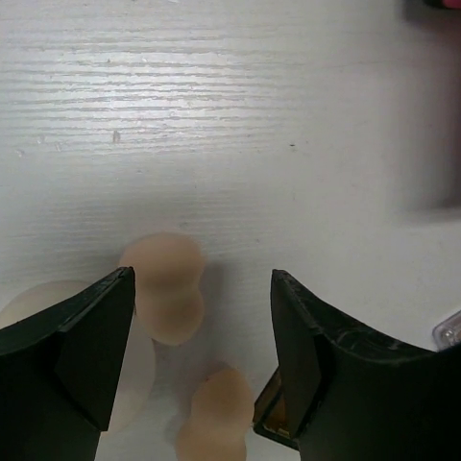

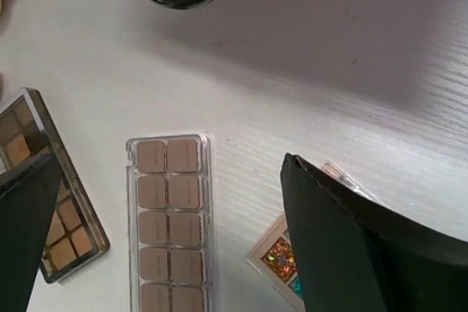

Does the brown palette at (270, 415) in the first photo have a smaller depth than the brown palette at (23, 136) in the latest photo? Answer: yes
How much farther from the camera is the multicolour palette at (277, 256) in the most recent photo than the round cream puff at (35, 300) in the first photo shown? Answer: 5.7 centimeters
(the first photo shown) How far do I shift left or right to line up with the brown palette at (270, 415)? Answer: right by 3.8 centimeters
